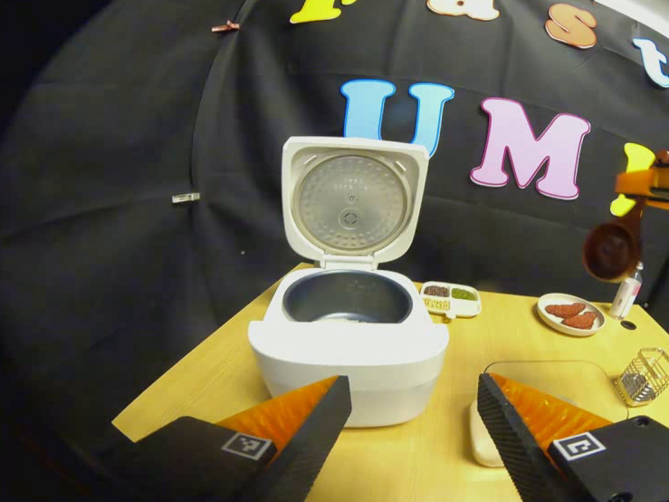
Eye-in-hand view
| distance camera to pixel (463, 44) (cm) | 58.6 |
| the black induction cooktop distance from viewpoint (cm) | can't see any black induction cooktop |
| the grey inner pot distance to camera (cm) | 55.4 |
